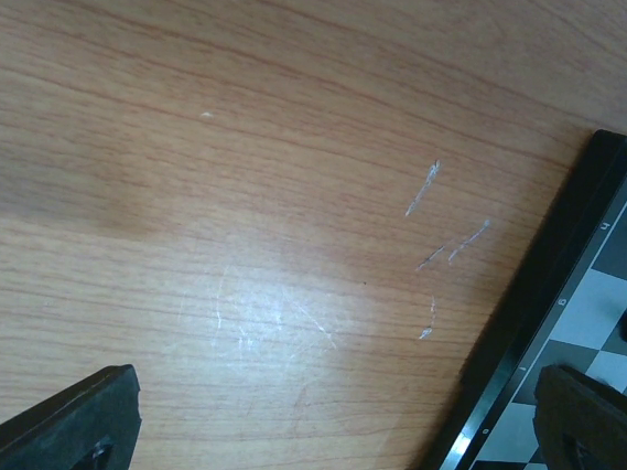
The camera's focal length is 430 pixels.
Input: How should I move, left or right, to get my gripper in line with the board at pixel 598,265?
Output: right
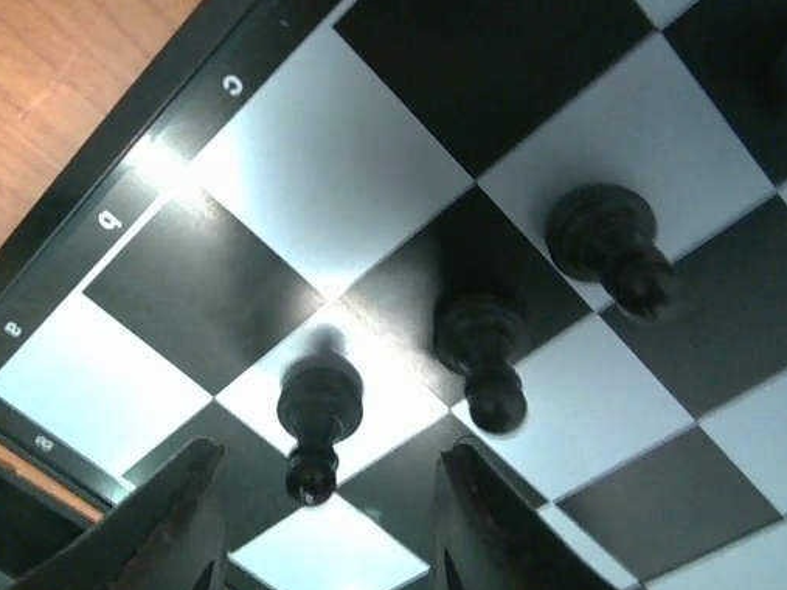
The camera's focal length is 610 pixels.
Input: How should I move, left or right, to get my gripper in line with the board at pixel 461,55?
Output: right
